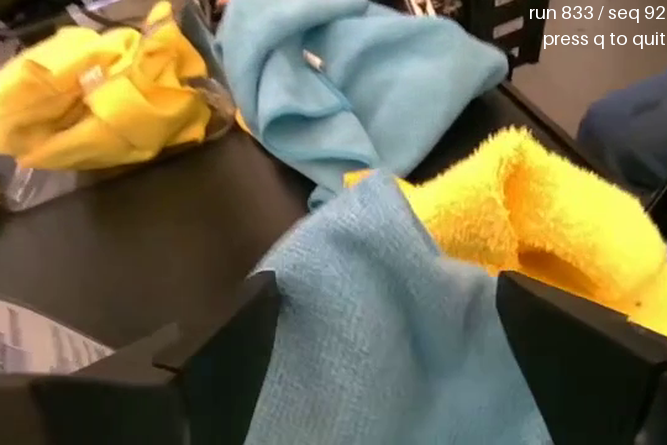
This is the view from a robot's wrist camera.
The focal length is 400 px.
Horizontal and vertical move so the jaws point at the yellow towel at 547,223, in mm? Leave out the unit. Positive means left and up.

[-60, +8]

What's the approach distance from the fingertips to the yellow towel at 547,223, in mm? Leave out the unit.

39

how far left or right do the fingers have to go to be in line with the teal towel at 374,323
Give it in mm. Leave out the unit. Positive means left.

+4

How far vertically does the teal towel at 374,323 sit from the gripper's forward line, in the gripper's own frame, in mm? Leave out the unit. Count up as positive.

-8

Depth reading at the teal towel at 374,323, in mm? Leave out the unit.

111

